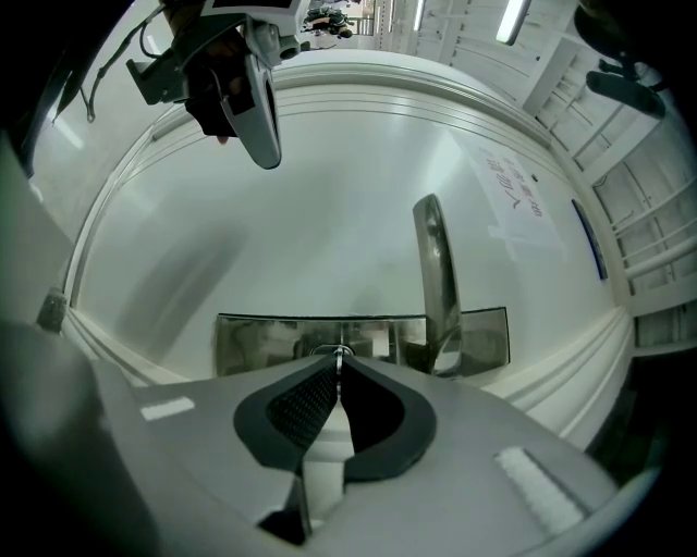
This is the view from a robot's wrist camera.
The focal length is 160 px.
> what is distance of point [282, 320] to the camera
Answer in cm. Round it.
Looks like 15 cm.
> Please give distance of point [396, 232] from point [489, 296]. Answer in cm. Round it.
Looks like 14 cm.
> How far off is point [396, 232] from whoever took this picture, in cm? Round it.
19 cm.
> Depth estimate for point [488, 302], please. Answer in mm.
Somewhere near 162 mm.
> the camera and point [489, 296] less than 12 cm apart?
no
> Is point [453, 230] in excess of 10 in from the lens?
no
